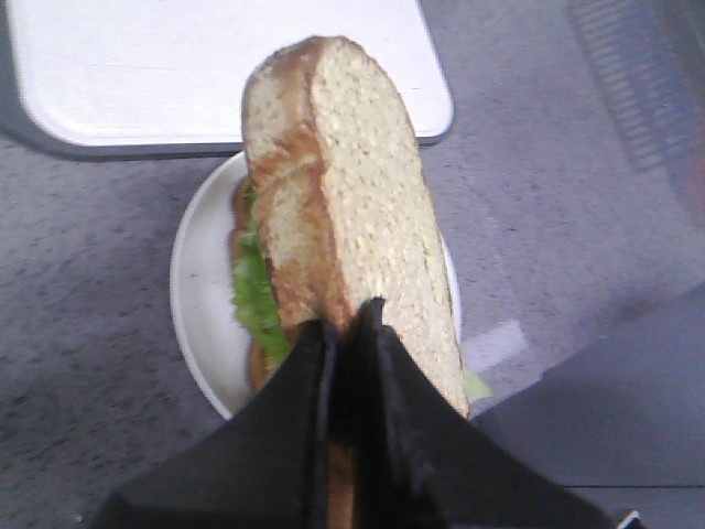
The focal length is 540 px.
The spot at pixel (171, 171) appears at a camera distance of 292 mm.
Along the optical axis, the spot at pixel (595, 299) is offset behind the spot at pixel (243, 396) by 211 mm.
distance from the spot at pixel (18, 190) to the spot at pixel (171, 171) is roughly 72 mm
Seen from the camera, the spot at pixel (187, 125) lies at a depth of 300 mm.
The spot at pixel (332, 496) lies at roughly 113 mm from the camera.
